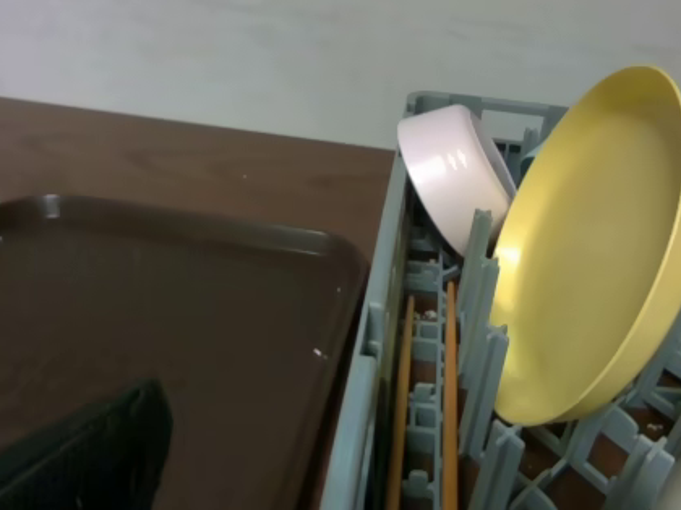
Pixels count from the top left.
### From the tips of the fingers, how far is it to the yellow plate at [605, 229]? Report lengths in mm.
211 mm.

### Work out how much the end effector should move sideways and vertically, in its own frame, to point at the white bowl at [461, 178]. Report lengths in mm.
26 mm to the right, 42 mm down.

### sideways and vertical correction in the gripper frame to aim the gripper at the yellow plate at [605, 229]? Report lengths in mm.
98 mm to the right, 46 mm down.

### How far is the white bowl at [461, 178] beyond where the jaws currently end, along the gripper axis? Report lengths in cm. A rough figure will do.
25 cm.

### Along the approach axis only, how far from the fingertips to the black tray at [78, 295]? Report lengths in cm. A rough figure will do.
22 cm.

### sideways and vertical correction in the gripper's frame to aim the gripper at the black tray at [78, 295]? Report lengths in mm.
228 mm to the left, 116 mm down.

